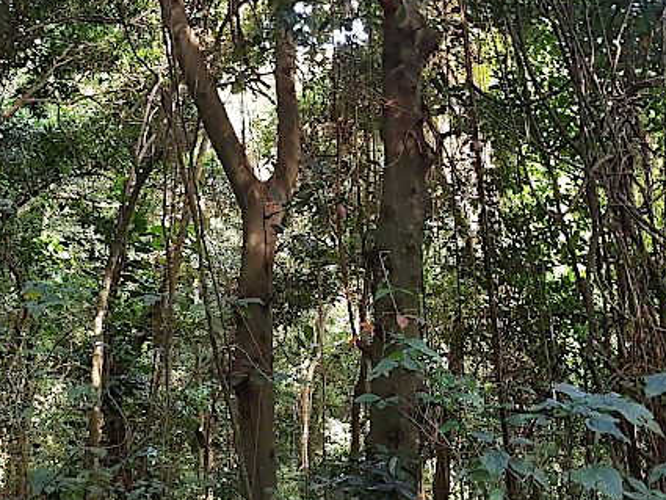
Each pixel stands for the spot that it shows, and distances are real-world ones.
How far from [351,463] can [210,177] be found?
3.23 m

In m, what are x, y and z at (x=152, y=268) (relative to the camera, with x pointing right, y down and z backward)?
(-1.33, 0.13, -6.10)

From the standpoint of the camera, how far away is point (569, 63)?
8.34 feet

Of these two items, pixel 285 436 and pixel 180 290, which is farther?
pixel 285 436

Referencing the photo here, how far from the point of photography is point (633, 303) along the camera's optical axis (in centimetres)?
251

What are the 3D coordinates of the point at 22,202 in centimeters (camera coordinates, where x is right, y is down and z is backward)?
(-210, -32, -553)

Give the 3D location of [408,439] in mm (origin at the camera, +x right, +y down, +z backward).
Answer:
(239, 602, -2707)

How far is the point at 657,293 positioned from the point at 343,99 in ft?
4.27

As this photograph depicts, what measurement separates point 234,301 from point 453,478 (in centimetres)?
94

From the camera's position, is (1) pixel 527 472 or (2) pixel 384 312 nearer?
(1) pixel 527 472

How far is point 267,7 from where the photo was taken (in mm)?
3063

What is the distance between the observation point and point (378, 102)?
116 inches

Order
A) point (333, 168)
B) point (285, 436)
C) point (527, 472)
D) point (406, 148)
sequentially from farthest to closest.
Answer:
point (285, 436)
point (333, 168)
point (406, 148)
point (527, 472)

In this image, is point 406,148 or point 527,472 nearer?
point 527,472

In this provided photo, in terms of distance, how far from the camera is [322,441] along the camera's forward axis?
10.3ft

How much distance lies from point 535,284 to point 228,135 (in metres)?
1.32

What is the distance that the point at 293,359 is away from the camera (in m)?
5.12

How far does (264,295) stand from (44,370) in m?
0.96

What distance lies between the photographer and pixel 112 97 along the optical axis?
19.6 ft

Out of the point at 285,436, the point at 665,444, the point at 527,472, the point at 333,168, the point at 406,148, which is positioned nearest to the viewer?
the point at 527,472

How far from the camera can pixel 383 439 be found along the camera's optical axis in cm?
275

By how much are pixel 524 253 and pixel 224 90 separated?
1462mm

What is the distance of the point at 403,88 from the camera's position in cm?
296
